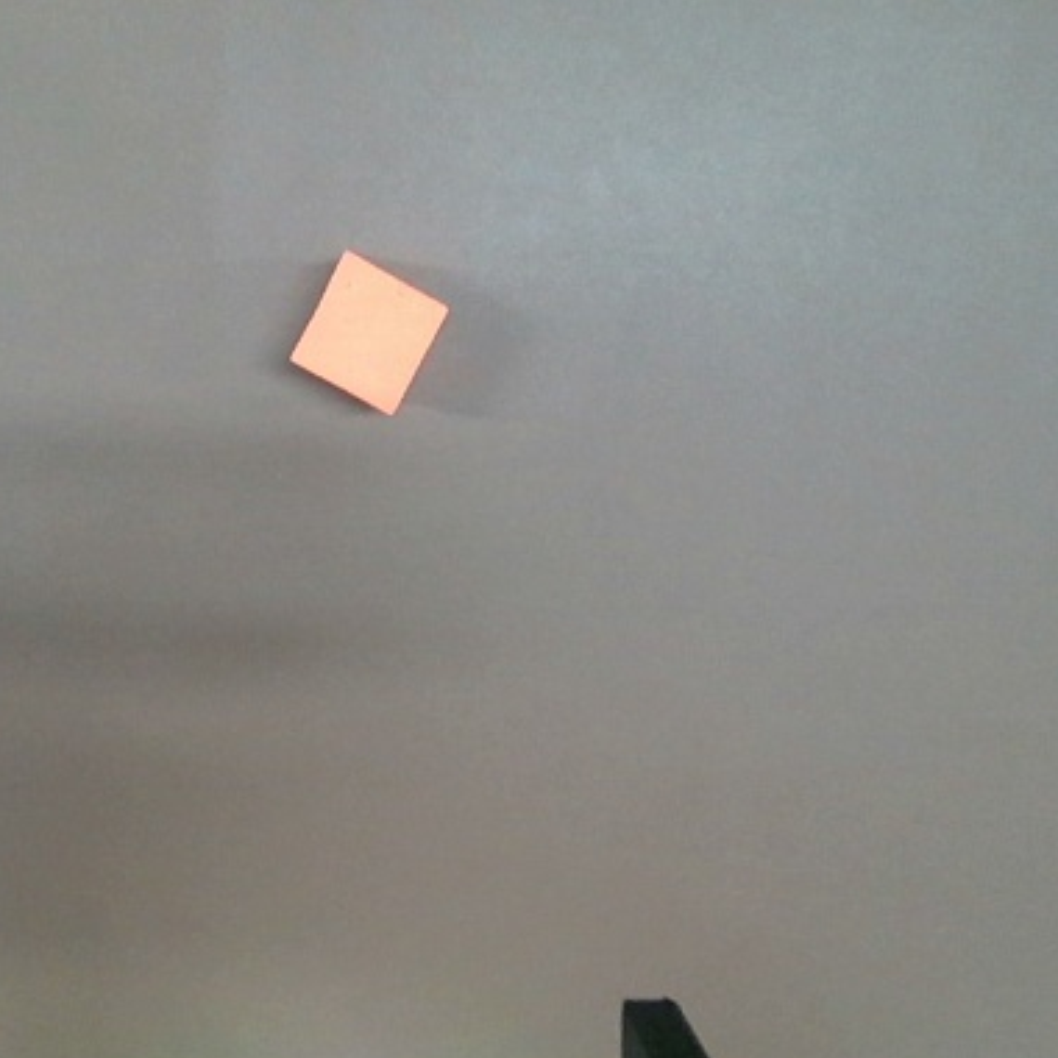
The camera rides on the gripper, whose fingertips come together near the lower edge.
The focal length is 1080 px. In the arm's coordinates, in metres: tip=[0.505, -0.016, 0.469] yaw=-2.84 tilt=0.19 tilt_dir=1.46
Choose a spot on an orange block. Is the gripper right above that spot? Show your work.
Orange block: pixel (374, 327)
Where the gripper would land: (413, 493)
Error right in the picture ≈ -0.017 m
Error up in the picture ≈ 0.092 m
Picture right, in the arm's axes = (cos(yaw), sin(yaw)) = (cos(-2.84), sin(-2.84)) = (-0.955, -0.297)
Picture up, in the arm's axes = (-sin(yaw), cos(yaw)) = (0.297, -0.955)
Move = error right × picture right + error up × picture up = -0.017 × (-0.955, -0.297) + 0.092 × (0.297, -0.955) = (0.044, -0.083) m
New position = tip + move = (0.505, -0.016) + (0.044, -0.083) = (0.549, -0.099) m
Distance to move = √(0.044² + (-0.083)²) = 0.094 m
Lined up (within 0.02 m)? 0.094 ≥ 0.02, so no
